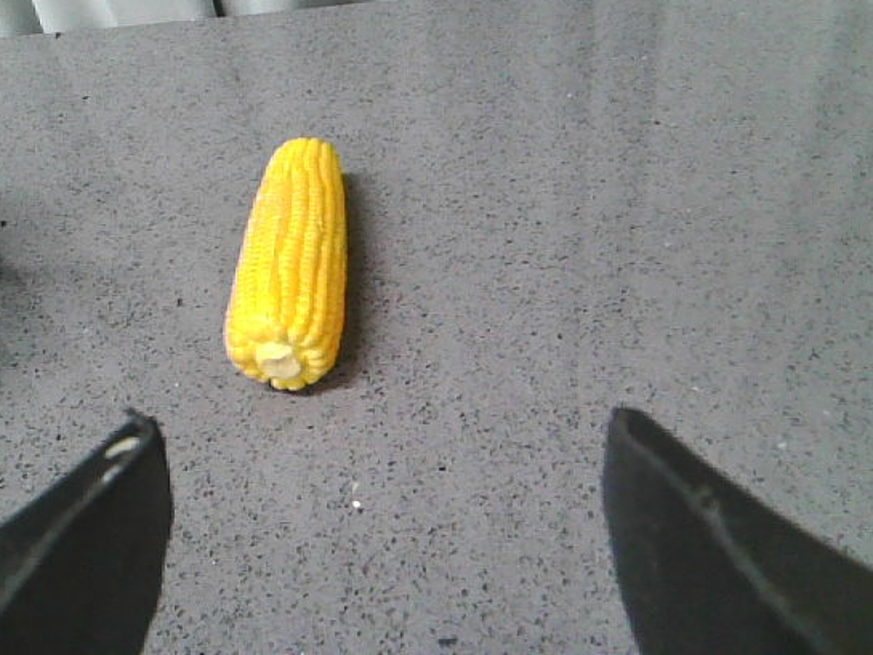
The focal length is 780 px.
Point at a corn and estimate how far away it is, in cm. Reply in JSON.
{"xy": [287, 301], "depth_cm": 33.4}
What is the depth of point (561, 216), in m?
0.423
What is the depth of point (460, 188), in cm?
45.2
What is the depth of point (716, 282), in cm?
37.5
